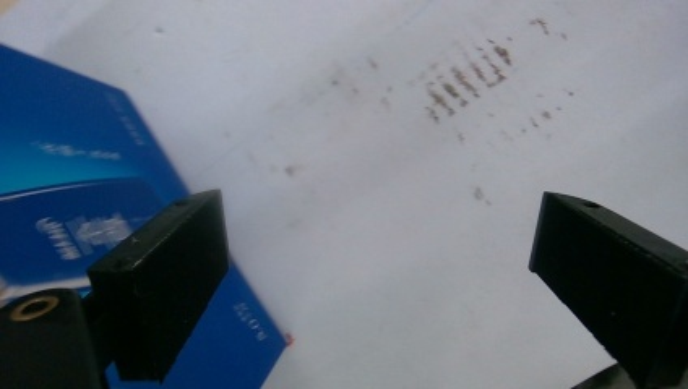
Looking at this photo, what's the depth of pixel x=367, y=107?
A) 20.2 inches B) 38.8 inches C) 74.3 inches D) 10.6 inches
D)
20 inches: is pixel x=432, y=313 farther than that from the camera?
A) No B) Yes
A)
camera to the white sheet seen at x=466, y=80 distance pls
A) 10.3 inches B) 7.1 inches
A)
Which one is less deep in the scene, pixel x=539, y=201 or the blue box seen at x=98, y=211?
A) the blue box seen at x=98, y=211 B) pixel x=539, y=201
A)
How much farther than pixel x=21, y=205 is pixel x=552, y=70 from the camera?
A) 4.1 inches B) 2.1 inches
A)
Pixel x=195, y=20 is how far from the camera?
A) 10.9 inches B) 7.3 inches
A)
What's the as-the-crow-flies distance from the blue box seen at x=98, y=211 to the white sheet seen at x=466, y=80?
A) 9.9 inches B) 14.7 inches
A)
